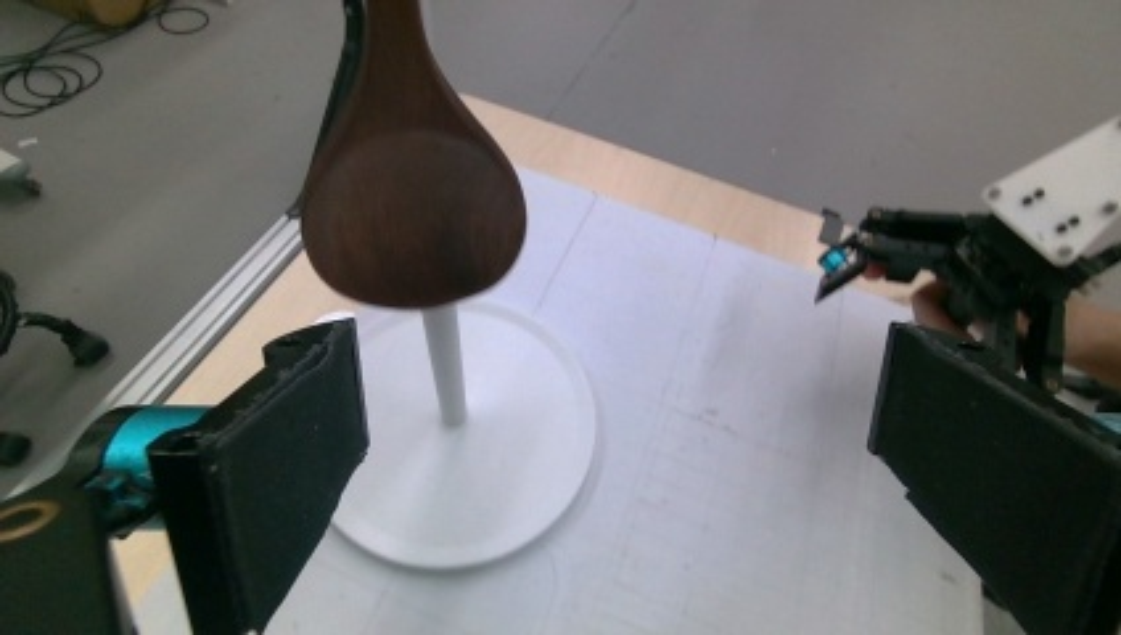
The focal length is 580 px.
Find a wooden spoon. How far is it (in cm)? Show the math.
Position in the image: (403, 186)
Edges: (324, 130), (523, 195)
Apparent size = sqrt((523 - 324)^2 + (195 - 130)^2) = 209 px
Actual size ≈ 7.0 cm
Distance from the camera = focal length * actual size / apparent size = 580 * 7.0 / 209 = 19.4 cm
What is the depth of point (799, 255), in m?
0.578
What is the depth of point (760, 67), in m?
1.890
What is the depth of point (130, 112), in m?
1.441
